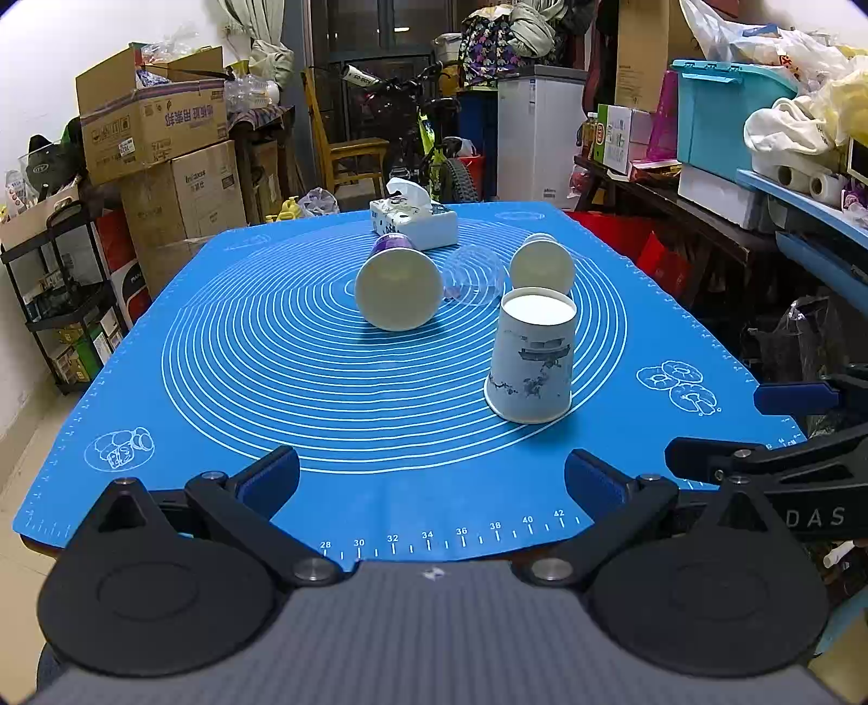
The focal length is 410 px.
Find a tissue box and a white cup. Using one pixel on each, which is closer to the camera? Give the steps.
Tissue box: pixel (429, 226), depth ≈ 52.7 cm
White cup: pixel (529, 383), depth ≈ 26.3 cm
Compare the depths: 26.3 < 52.7
Answer: white cup
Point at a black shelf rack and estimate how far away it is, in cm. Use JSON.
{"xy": [95, 297], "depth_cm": 88.2}
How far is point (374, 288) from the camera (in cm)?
35.7
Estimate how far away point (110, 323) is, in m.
0.971
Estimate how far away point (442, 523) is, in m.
0.217
